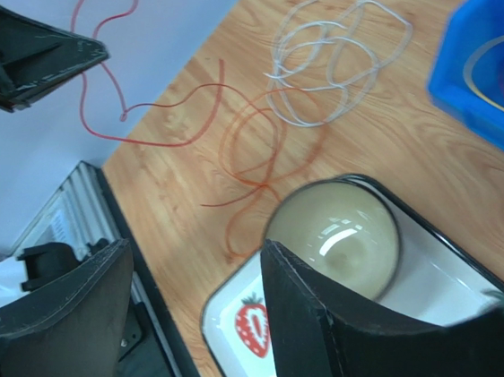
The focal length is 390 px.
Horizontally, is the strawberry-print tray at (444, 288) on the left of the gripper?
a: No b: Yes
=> a
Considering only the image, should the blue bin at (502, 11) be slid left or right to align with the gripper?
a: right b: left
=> b
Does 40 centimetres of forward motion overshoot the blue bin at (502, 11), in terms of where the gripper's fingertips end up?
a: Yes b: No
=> a
